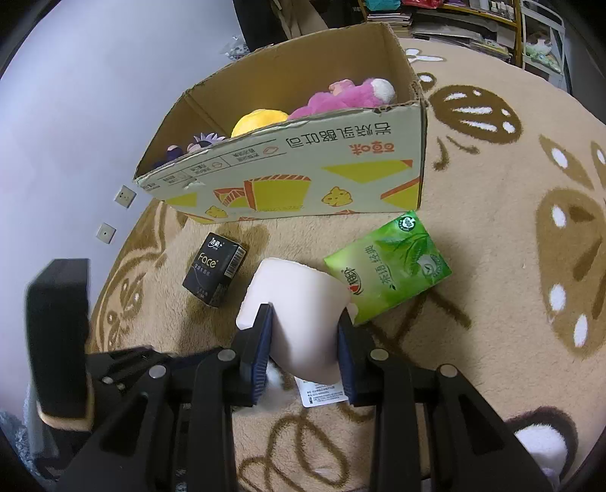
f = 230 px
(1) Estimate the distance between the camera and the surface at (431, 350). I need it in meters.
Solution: 0.137 m.
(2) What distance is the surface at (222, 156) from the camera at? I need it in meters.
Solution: 0.136 m.
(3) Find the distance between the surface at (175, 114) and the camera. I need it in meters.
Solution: 0.212 m.
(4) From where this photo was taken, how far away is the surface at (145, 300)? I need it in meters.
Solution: 0.264 m.
